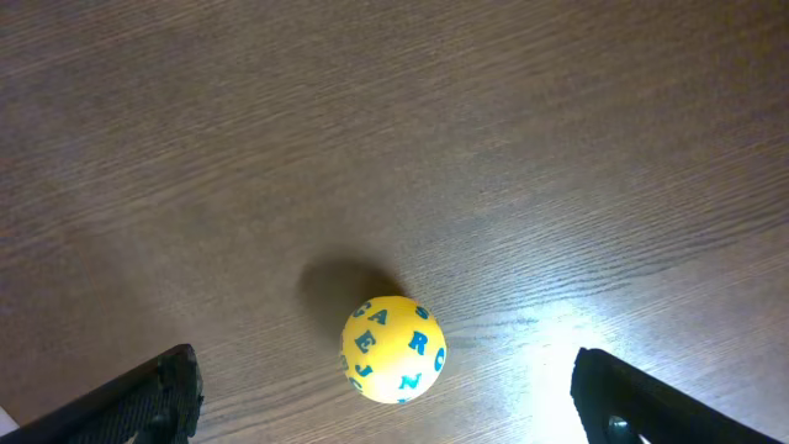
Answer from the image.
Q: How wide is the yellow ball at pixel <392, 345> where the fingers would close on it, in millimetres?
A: 64 millimetres.
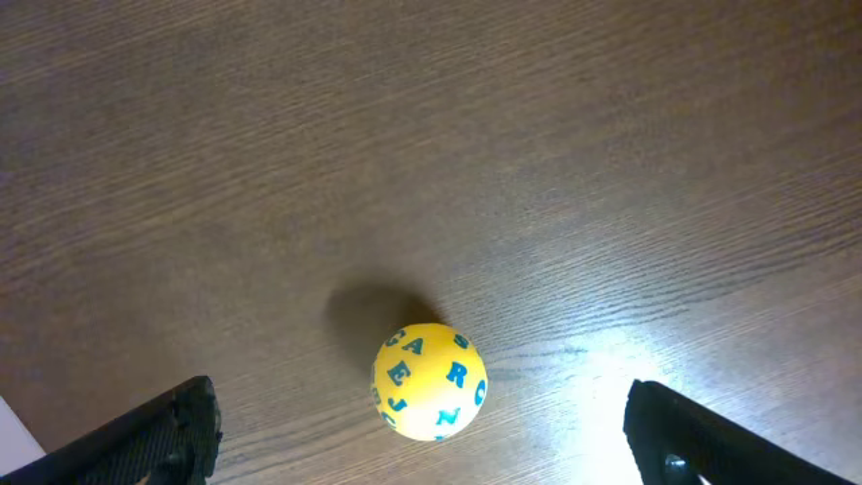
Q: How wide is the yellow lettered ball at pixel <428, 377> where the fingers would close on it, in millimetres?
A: 63 millimetres.
